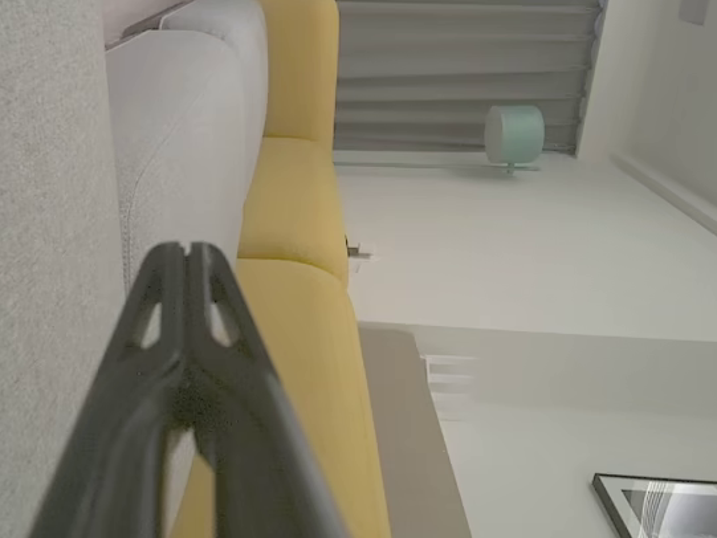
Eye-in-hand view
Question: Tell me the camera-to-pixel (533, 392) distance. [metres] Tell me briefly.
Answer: It's roughly 2.29 m from the lens.

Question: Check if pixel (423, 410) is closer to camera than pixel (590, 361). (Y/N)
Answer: Y

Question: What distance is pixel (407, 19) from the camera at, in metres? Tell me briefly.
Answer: 3.63 m, roughly.

